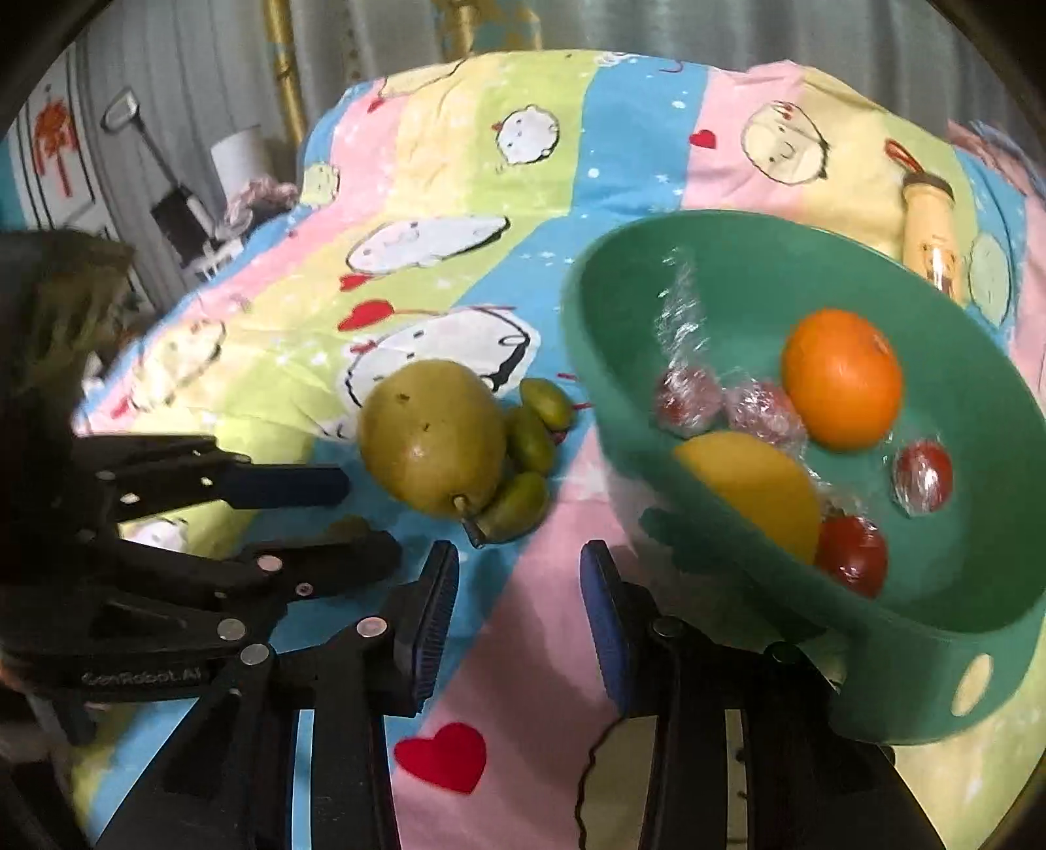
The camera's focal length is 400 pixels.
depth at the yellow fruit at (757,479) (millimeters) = 94
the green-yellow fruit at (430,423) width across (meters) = 0.050
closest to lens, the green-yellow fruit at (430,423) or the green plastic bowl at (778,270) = green-yellow fruit
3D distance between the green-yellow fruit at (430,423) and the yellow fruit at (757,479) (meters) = 0.096
